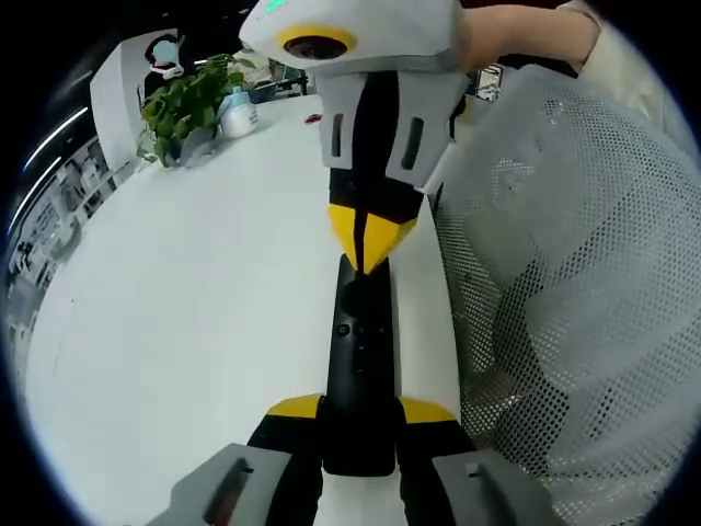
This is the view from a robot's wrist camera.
[request] Pick the farther one: the spot at (335, 267) or the spot at (219, 444).
[reply] the spot at (335, 267)
[request] Is the spot at (171, 232) more than 40 cm from where the picture was taken?
[reply] no
[request] For this image, is the camera closer to the spot at (418, 407) or not, when compared with the spot at (296, 224)?
[reply] yes
[request] Estimate how far from the lens the spot at (240, 138) is.
[reply] 47.7 cm
